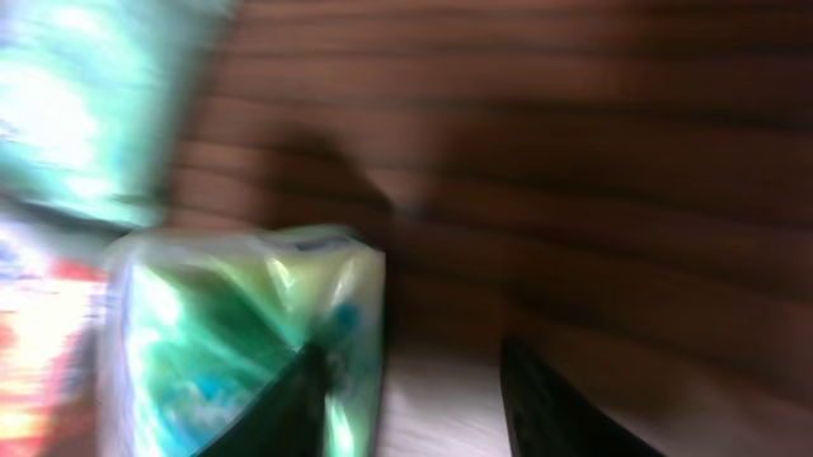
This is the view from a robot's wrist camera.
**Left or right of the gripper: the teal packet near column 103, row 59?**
Left

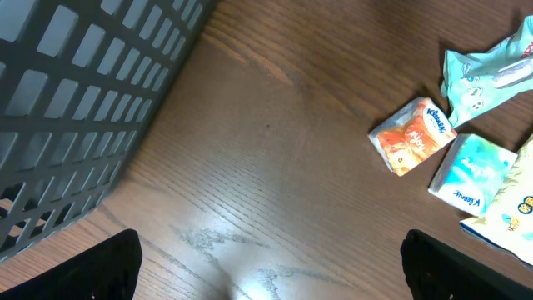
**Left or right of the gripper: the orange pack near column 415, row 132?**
Right

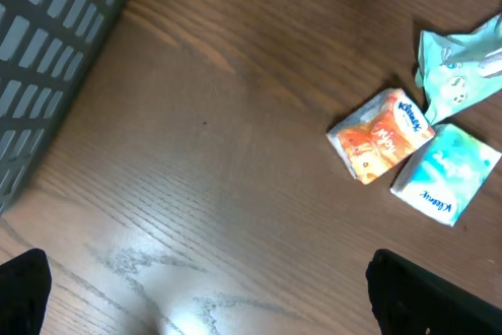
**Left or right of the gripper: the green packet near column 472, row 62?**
Right

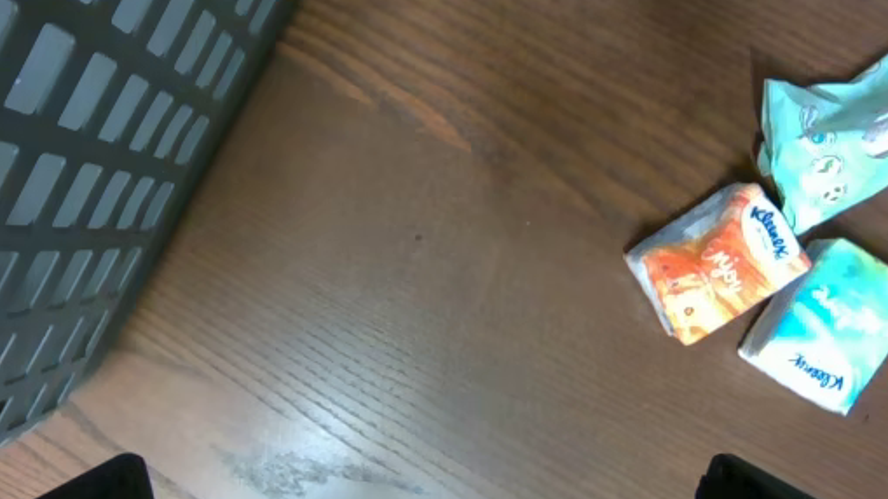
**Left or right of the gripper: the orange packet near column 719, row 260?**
Right

